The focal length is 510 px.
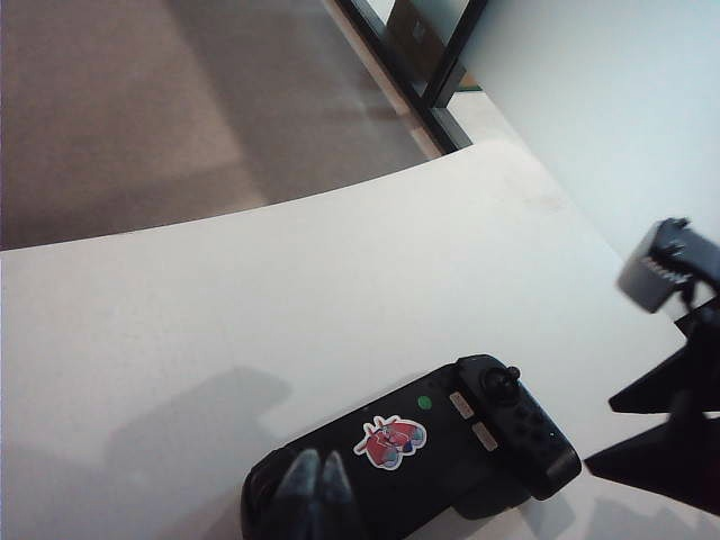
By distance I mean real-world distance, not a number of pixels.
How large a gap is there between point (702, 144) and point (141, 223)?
3.995 ft

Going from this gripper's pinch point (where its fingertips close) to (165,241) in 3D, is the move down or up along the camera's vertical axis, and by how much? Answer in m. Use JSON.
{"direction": "up", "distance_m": 0.061}

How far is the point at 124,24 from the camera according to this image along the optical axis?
161.0 cm

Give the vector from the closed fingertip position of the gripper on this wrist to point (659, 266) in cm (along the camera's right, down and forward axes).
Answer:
(15.2, -4.1, 15.8)

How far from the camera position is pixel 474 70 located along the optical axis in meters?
1.57

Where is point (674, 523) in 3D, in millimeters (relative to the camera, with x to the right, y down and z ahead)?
(242, 200, 405)

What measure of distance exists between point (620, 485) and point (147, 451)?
1.154 feet

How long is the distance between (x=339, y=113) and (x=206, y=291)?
4.778ft

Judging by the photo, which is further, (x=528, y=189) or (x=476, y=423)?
(x=528, y=189)

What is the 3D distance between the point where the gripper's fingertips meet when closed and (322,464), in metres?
0.23

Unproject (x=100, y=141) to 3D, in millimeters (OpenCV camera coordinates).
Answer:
(-695, -337, 1327)

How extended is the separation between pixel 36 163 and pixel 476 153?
1122mm

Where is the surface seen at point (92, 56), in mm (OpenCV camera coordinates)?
(-802, -622, 1486)

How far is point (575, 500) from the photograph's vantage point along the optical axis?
387mm

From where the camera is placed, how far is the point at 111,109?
1.40m

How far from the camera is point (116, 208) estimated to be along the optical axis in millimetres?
1232

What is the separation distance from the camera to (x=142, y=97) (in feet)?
4.79

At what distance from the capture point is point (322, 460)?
1.023 feet

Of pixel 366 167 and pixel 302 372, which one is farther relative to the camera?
pixel 366 167

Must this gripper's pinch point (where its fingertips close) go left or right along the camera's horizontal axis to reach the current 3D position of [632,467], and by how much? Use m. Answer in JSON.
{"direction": "right", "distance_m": 0.148}

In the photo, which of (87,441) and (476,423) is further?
(476,423)

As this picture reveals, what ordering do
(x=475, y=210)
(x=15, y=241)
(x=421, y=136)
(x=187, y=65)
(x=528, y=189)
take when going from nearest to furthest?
(x=475, y=210) → (x=528, y=189) → (x=15, y=241) → (x=187, y=65) → (x=421, y=136)

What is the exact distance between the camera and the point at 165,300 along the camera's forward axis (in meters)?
0.36

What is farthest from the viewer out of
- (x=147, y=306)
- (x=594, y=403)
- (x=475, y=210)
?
(x=475, y=210)

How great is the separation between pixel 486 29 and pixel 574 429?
1.37 meters

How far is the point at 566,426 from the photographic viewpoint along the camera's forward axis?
423 millimetres

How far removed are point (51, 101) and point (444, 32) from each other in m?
1.19
